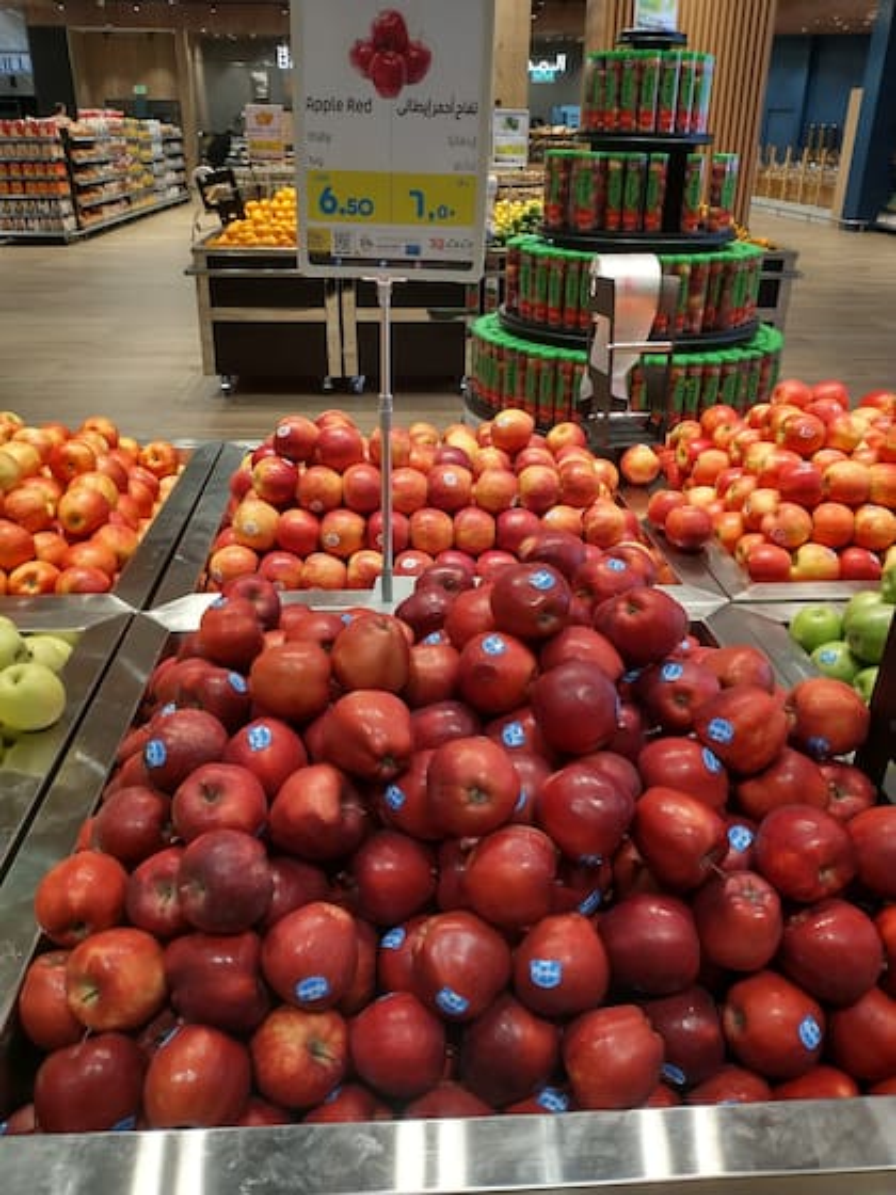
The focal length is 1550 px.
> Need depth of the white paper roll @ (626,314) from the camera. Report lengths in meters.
2.927 meters
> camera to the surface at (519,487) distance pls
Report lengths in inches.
94.4 inches
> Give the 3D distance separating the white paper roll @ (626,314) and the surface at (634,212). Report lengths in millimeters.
760 millimeters
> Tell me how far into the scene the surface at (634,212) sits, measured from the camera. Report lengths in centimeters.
359.0 centimeters
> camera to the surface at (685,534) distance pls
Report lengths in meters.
2.371 meters
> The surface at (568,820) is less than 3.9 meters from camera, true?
Yes
